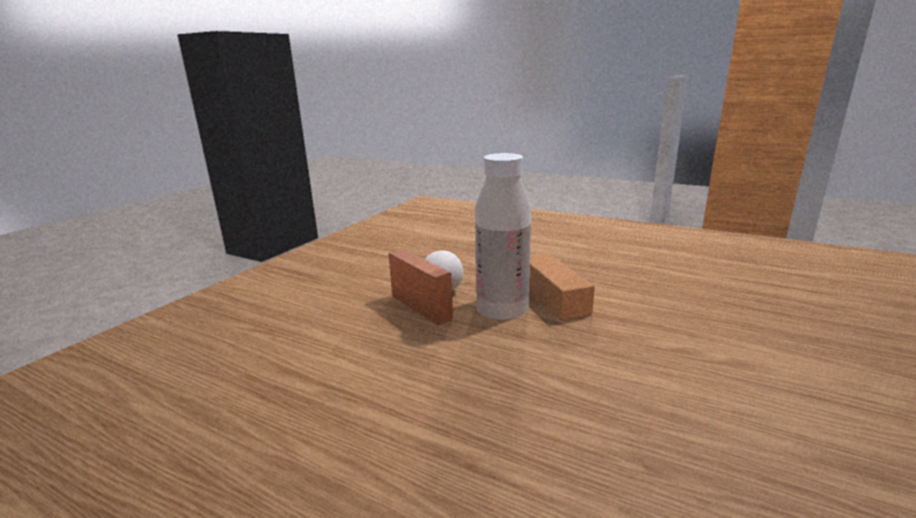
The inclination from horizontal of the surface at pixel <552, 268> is 0 degrees.
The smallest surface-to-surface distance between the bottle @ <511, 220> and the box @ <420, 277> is 1 inch.
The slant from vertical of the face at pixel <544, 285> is 1 degree.
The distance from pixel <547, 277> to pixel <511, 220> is 3 inches.
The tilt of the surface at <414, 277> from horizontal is 90 degrees.
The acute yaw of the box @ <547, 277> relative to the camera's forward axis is 17 degrees.
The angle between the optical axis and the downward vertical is 68 degrees.
